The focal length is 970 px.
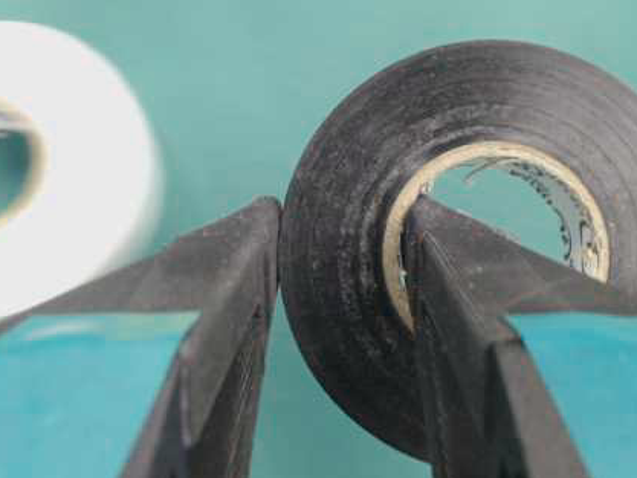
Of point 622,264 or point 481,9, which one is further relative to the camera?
point 481,9

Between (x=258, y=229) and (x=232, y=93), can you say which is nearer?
(x=258, y=229)

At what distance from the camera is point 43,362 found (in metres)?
0.084

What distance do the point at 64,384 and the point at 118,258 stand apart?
157mm

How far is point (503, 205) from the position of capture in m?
0.248

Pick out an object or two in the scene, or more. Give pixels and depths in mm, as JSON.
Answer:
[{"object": "black roll", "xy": [631, 179], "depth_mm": 141}]

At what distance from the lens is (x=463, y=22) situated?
26.1cm

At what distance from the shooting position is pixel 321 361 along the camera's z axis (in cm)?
14.5

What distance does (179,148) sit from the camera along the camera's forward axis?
253mm

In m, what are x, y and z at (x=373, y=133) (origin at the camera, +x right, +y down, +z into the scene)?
(0.008, -0.016, 0.144)

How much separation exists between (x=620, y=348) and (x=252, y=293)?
0.192 feet

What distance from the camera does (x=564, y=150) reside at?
141 mm

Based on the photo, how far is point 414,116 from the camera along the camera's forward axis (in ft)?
0.470

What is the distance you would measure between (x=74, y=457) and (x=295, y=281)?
72mm

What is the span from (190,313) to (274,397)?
13.9 cm

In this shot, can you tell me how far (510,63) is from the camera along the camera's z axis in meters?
0.143

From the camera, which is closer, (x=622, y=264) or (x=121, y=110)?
(x=622, y=264)

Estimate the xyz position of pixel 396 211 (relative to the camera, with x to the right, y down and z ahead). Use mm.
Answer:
(11, -4, 143)
